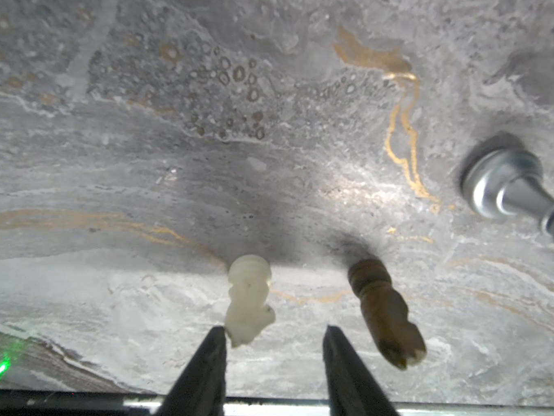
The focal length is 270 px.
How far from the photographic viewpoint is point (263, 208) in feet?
0.34

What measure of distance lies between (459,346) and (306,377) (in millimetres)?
81

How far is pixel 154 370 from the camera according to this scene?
14.5cm

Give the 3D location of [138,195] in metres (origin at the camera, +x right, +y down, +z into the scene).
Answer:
(-0.050, -0.004, 0.100)

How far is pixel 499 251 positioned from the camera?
0.392 feet

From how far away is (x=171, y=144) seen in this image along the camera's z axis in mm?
91

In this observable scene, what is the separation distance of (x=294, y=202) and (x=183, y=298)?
64 millimetres

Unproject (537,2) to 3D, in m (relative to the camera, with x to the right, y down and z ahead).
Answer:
(0.077, -0.057, 0.077)

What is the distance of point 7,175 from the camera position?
9.4 cm

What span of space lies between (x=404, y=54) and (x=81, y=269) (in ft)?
0.46

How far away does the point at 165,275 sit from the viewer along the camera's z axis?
11.7 centimetres

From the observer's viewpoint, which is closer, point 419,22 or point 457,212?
point 419,22

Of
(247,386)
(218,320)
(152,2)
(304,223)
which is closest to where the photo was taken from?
(152,2)

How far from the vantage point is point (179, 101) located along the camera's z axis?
0.09 meters

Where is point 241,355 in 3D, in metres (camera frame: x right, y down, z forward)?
(-0.018, 0.069, 0.143)

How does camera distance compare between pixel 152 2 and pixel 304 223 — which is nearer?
pixel 152 2

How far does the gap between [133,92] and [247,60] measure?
3.7 cm

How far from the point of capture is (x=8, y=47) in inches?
2.99

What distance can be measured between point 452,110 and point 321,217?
57 millimetres

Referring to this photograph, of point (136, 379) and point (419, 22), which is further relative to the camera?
point (136, 379)

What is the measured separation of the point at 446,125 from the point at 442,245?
0.05 meters

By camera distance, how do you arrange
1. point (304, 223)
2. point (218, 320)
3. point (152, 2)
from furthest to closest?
point (218, 320)
point (304, 223)
point (152, 2)

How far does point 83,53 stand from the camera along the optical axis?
78 millimetres
